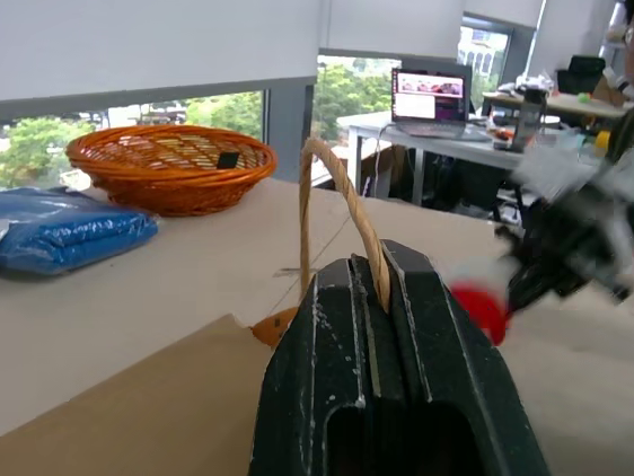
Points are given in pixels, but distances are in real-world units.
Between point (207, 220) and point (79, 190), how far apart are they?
181 millimetres

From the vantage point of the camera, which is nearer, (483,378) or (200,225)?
(483,378)

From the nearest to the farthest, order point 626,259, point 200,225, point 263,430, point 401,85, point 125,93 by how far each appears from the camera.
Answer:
1. point 263,430
2. point 626,259
3. point 200,225
4. point 125,93
5. point 401,85

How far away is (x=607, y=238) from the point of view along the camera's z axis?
0.803ft

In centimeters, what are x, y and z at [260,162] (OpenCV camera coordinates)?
(-8.5, -11.2, 66.5)

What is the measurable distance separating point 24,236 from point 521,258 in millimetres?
412

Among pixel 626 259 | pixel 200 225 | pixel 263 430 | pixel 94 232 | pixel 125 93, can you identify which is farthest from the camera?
pixel 125 93

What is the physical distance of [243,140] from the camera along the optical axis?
713mm

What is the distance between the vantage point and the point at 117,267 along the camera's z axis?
0.46 m

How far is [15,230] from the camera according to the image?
15.99 inches

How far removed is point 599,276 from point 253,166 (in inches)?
20.15

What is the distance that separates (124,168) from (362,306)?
0.50 m

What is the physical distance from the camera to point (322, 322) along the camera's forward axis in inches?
2.59

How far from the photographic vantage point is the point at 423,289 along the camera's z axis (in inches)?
2.77

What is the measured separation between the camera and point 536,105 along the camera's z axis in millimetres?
1305

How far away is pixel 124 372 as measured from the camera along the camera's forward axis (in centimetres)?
31.6

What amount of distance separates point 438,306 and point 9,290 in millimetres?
456

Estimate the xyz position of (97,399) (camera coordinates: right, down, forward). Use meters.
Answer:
(-0.144, 0.107, 0.292)

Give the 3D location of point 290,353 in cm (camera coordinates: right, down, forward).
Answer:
(-0.4, 1.7, 6.4)

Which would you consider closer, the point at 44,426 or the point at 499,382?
the point at 499,382

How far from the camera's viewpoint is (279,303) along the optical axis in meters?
0.42

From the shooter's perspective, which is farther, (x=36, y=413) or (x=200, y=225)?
(x=200, y=225)

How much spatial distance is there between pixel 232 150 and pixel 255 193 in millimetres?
90
